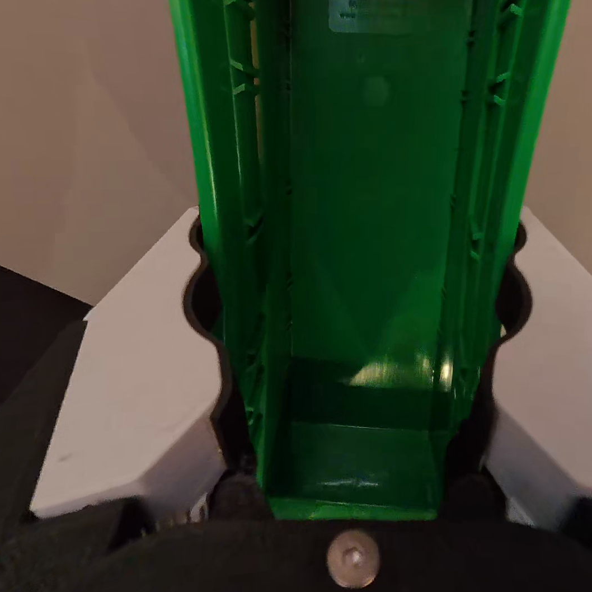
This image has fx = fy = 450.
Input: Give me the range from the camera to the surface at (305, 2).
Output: approximately 16.2 centimeters
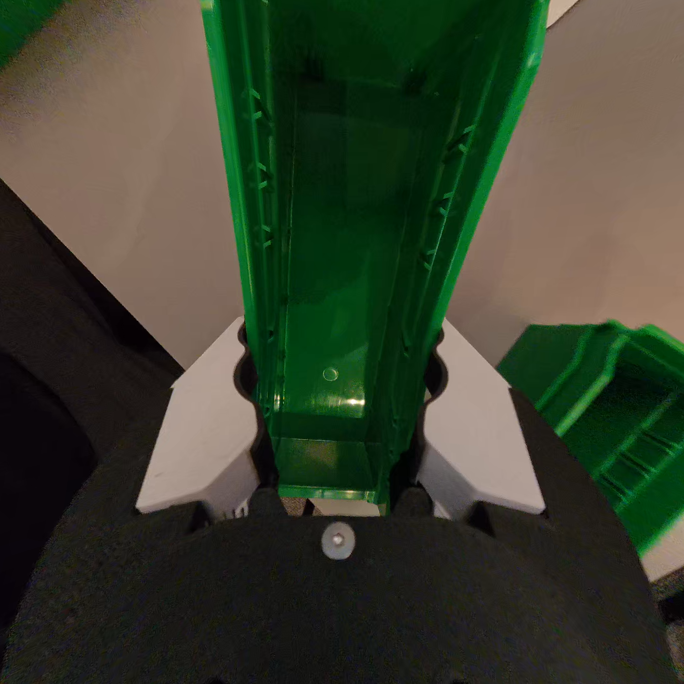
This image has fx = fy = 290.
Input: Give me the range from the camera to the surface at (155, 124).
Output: approximately 28.7 centimeters
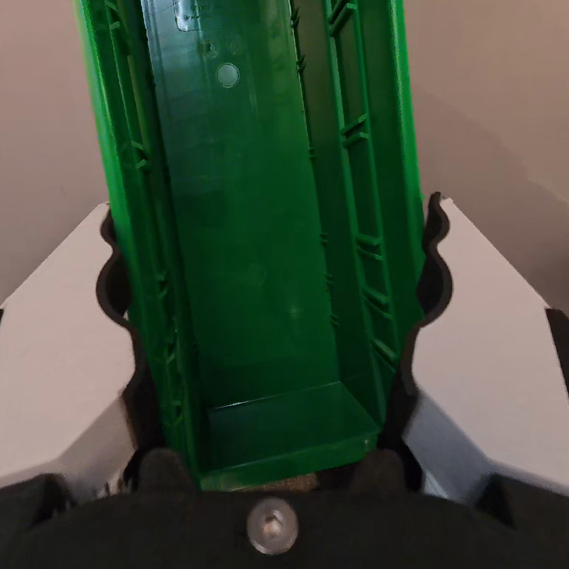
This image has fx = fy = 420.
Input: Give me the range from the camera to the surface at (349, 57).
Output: approximately 15.9 centimeters
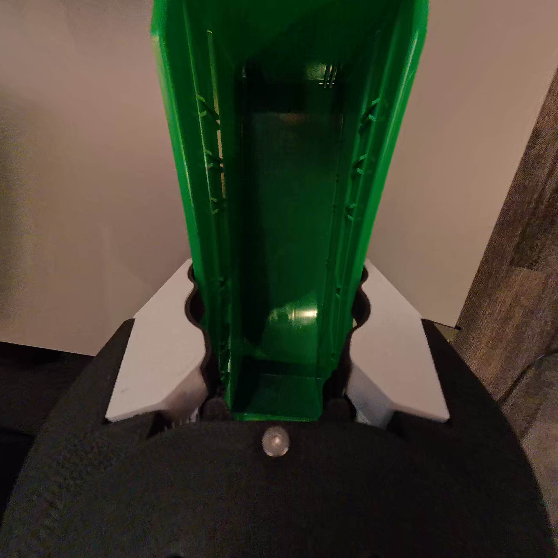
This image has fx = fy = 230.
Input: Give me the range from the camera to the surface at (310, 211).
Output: approximately 19.4 centimeters
